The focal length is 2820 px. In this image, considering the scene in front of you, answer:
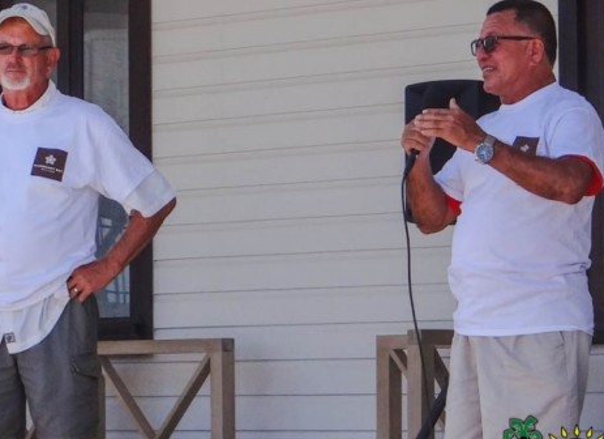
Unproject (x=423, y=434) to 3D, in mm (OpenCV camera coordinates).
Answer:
(314, 555, 7316)

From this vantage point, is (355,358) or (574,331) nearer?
(574,331)

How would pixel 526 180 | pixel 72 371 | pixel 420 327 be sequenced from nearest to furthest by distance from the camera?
pixel 526 180
pixel 72 371
pixel 420 327

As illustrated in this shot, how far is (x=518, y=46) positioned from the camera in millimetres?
6793

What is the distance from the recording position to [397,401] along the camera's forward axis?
9.30 meters

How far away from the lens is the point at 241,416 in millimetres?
10306

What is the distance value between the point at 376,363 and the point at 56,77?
2258 mm

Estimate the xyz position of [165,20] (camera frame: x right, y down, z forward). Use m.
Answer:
(-0.52, -0.76, 10.73)

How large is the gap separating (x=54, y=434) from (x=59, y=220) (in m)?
0.60

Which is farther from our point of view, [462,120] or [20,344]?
[20,344]

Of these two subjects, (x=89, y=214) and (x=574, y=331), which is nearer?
(x=574, y=331)

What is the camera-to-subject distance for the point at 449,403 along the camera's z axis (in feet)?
22.1

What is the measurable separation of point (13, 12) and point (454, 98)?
130cm

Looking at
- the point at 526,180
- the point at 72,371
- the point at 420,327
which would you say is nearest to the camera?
the point at 526,180

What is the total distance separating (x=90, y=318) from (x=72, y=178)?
0.39m

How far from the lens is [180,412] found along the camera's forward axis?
10.0 metres

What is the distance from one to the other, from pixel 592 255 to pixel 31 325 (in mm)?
2302

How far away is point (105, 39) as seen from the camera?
11067 millimetres

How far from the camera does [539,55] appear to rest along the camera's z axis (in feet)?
22.3

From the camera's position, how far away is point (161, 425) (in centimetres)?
1042

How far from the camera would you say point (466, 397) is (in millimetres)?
6660

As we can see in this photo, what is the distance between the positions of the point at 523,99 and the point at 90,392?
1603 mm

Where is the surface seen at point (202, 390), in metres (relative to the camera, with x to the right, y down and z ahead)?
(-0.37, 0.63, 10.52)
